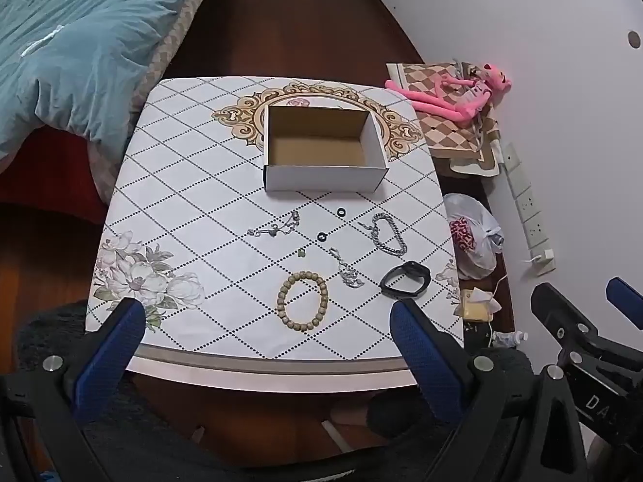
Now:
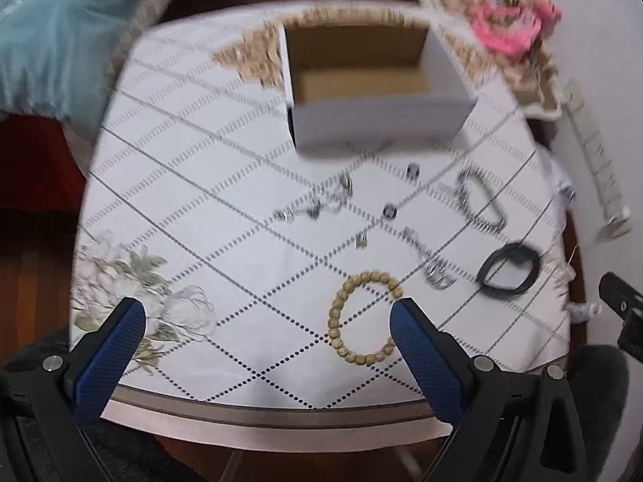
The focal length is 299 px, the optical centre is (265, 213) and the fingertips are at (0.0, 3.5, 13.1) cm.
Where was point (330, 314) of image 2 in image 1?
[279, 295]
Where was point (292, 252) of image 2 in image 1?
[257, 256]
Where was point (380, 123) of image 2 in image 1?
[323, 180]
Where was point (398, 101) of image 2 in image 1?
[334, 168]
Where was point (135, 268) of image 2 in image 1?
[149, 258]
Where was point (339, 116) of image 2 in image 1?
[296, 175]
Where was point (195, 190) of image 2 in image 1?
[195, 210]
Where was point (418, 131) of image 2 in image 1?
[348, 188]
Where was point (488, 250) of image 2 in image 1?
[390, 267]
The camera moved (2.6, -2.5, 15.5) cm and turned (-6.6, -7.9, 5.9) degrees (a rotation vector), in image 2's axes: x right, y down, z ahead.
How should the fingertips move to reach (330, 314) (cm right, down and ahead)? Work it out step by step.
In image 1: (279, 295)
Lens distortion: small
With the camera's turn undone = (279, 295) rotated by (6.6, 7.9, -5.9) degrees = (327, 256)
Shift in y = 256 − 314 = -58 px
Pixels from centre = 256 − 213 = 43 px
Depth = (focal length × move down − pixels from centre × move ahead) / shift = (299 × (-2.5) − 43 × 15.5) / (-58) = (-747.5 − 666.5) / (-58) = -1414 / (-58) = 24.4 cm
Right of the camera ≈ 5.6 cm
Down from the camera ≈ 8.7 cm
From the fingertips = (right, down, depth) − fingertips = (5.6, 8.7, 24.4) − (0.0, 3.5, 13.1) = (5.6, 5.2, 11.3) cm
Between the fingers? no
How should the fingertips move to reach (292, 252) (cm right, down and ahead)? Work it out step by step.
In image 1: (257, 256)
Lens distortion: small
With the camera's turn undone = (257, 256) rotated by (6.6, 7.9, -5.9) degrees = (301, 220)
Shift in y = 220 − 252 = -32 px
Pixels from centre = 220 − 213 = 7 px
Depth = (focal length × move down − pixels from centre × move ahead) / shift = (299 × (-2.5) − 7 × 15.5) / (-32) = (-747.5 − 108.5) / (-32) = -856 / (-32) = 26.8 cm
Right of the camera = (x − centre x) × depth / focal length = (292 − 265) × 26.8 / 299 = 2.4 cm
Down from the camera = (y − centre y) × depth / focal length = (252 − 213) × 26.8 / 299 = 3.5 cm
From the fingertips = (right, down, depth) − fingertips = (2.4, 3.5, 26.8) − (0.0, 3.5, 13.1) = (2.4, 0.0, 13.7) cm
Between the fingers? no
